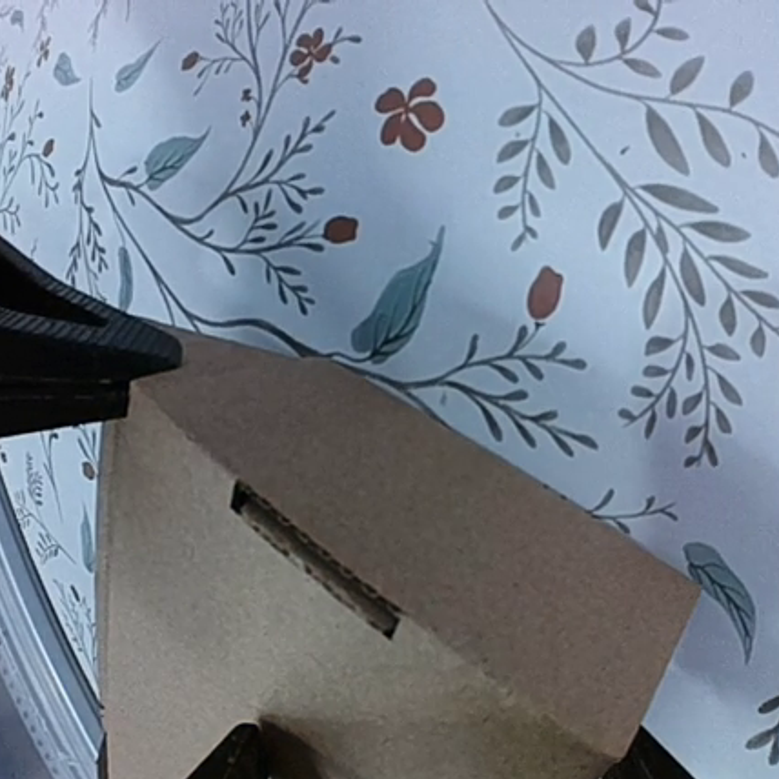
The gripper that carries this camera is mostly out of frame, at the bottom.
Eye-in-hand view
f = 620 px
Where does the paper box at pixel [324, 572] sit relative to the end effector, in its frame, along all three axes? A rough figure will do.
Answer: Left: 0.01 metres / up: 0.04 metres / back: 0.00 metres.
